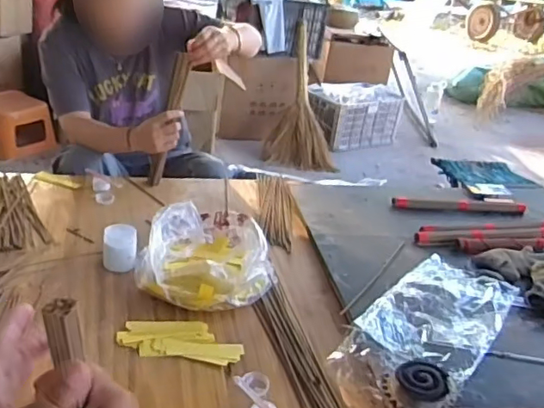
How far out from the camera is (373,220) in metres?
1.173

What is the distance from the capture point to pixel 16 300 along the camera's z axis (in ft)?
2.675

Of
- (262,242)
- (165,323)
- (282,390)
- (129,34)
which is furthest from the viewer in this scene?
(129,34)

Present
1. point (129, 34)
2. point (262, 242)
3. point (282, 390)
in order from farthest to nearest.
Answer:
point (129, 34), point (262, 242), point (282, 390)

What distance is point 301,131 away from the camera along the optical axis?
2468 mm

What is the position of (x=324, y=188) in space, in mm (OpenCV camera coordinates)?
(118, -34, 1268)

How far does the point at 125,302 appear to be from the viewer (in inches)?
33.83

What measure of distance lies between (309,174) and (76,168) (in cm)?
131.2

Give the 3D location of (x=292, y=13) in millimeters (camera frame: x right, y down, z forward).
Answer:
(88, -840, 2441)

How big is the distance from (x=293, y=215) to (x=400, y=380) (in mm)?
493

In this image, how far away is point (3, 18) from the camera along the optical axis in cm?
220.4

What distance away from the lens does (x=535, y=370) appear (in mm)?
824

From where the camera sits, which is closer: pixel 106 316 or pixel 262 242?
pixel 106 316

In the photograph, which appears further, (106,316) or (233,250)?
(233,250)

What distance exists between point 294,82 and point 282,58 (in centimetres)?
11.6

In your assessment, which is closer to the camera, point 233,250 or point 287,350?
point 287,350

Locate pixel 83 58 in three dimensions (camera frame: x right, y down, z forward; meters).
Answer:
(-0.453, -0.350, 1.310)

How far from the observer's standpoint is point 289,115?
2477mm

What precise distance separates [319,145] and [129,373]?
72.92 inches

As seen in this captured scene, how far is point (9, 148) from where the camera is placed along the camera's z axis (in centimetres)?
211.9

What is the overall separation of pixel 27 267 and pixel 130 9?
0.664 meters

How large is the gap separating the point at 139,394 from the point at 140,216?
46.5 cm

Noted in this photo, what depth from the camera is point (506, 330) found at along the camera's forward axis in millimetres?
883
